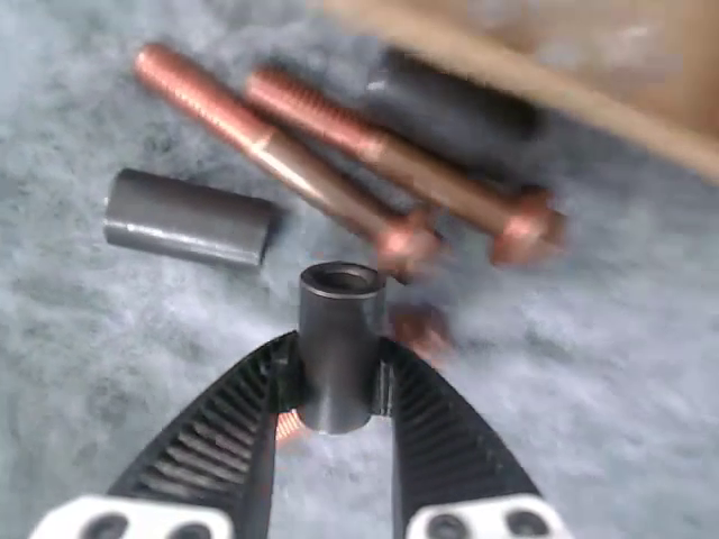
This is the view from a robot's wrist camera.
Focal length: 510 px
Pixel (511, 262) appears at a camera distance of thirteen centimetres.
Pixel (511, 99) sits eleven centimetres from the camera.
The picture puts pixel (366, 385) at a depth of twelve centimetres.
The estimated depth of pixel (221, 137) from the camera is twelve centimetres.
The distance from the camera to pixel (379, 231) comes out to twelve centimetres.
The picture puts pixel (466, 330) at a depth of fourteen centimetres.
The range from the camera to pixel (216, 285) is fourteen centimetres.
